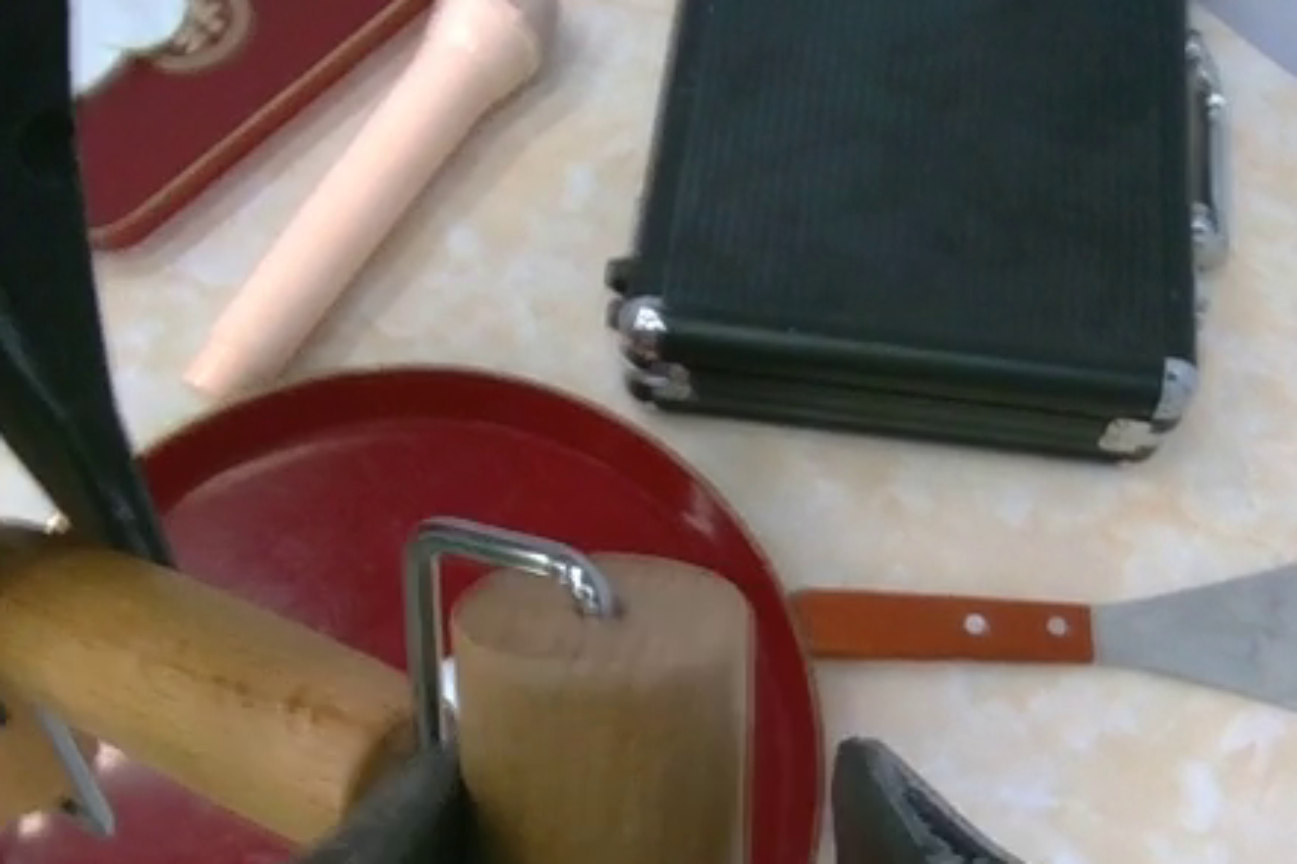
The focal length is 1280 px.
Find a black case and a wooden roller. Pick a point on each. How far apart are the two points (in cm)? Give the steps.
Black case: pixel (935, 175), depth ≈ 47.3 cm
Wooden roller: pixel (599, 700), depth ≈ 11.6 cm
Gap across the image ≈ 19.4 cm
Depth gap = 47.3 − 11.6 = 35.7 cm
Distance = √(gap across the image² + depth gap²) = √(19.4² + 35.7²) = 40.6 cm
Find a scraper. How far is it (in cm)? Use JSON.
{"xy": [1283, 635], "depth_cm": 47.7}
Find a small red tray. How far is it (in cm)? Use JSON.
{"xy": [302, 479], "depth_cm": 49.0}
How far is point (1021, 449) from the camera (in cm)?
49.4
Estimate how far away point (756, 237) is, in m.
0.461
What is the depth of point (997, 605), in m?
0.466
